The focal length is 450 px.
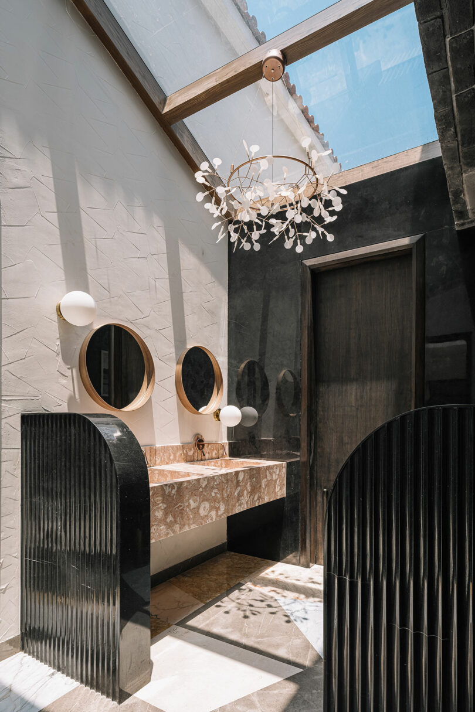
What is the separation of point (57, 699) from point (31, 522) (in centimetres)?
74

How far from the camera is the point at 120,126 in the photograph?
9.57 ft

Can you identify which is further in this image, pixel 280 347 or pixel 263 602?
pixel 280 347

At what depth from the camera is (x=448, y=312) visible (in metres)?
2.78

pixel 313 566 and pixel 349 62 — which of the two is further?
pixel 313 566

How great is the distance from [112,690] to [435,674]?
1280 mm

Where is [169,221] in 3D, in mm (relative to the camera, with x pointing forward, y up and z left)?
(3305, 1000, 506)

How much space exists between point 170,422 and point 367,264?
1.87 metres

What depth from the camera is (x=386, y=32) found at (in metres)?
2.59

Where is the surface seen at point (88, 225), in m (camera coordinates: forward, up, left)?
(2.67, 0.78, 0.89)

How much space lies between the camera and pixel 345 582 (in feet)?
4.66

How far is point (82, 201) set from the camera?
264 centimetres

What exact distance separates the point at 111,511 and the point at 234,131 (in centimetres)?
288

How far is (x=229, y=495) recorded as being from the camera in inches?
110

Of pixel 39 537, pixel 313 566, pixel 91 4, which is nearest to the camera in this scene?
pixel 39 537

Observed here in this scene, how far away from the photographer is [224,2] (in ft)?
9.16

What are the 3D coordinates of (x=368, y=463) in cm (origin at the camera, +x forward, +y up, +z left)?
(137, -33, -40)

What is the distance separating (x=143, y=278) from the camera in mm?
3053

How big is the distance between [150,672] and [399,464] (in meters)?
1.51

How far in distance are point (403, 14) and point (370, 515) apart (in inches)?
106

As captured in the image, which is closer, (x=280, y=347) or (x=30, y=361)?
(x=30, y=361)

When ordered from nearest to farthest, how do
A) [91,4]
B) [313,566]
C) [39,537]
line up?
[39,537], [91,4], [313,566]

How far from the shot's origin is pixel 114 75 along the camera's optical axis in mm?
2887
